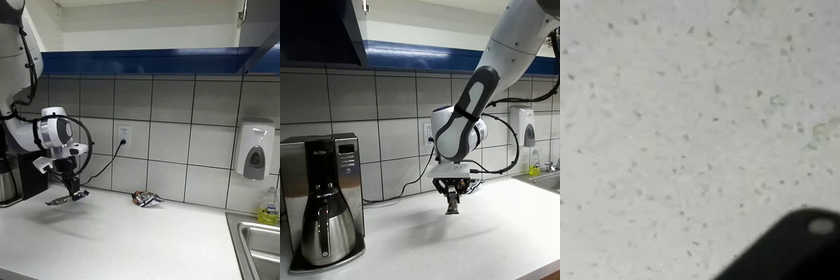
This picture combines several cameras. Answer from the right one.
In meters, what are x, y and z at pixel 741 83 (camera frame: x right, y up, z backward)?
(0.016, 0.021, -0.277)

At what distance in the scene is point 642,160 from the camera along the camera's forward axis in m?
0.312

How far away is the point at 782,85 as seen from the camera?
10.72 inches

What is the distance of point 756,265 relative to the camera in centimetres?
11.3

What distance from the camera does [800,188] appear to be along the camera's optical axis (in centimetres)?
29.8

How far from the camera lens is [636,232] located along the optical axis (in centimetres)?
33.6

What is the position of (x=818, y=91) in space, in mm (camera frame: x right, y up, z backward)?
(44, 18, -269)

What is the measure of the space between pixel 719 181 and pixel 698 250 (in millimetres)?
43

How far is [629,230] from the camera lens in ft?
1.107

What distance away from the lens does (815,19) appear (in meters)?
0.252

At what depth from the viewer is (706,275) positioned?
1.122 feet

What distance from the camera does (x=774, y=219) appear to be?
0.312 m

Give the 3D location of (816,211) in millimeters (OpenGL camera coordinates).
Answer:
(20, -12, -123)
